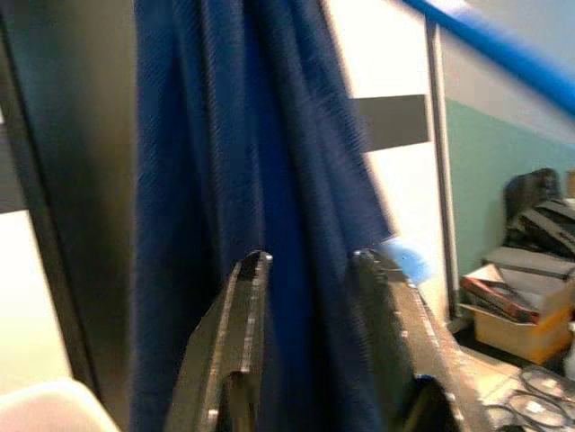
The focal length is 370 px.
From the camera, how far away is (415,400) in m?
0.06

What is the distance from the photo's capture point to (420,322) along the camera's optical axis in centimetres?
7.1

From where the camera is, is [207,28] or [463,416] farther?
[207,28]

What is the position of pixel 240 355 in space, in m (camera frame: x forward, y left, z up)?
(0.067, 0.010, -0.026)

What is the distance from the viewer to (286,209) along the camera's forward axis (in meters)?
0.11

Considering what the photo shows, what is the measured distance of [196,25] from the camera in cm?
10.0

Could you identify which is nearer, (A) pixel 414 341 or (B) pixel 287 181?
(A) pixel 414 341

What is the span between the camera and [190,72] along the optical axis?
0.332 ft

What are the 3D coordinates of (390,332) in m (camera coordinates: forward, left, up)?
(0.073, -0.020, -0.024)

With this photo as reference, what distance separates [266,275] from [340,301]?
0.092 ft

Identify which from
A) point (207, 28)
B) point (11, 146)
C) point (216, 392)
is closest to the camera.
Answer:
point (216, 392)

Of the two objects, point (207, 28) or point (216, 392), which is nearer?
point (216, 392)

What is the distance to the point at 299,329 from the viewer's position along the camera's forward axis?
11.0cm

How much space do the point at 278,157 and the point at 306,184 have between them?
1.2 cm

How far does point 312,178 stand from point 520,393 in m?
1.33

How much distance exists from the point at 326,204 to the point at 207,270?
41 millimetres

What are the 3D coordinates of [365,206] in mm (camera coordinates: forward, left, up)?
(112, -23, 2)

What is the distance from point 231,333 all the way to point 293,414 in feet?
0.18

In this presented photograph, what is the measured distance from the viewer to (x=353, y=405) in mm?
103

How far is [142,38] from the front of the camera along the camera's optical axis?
0.340 ft

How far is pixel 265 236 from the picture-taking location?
4.22 inches

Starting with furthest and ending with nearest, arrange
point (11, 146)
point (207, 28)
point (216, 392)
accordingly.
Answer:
1. point (11, 146)
2. point (207, 28)
3. point (216, 392)

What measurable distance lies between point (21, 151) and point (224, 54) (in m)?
1.04
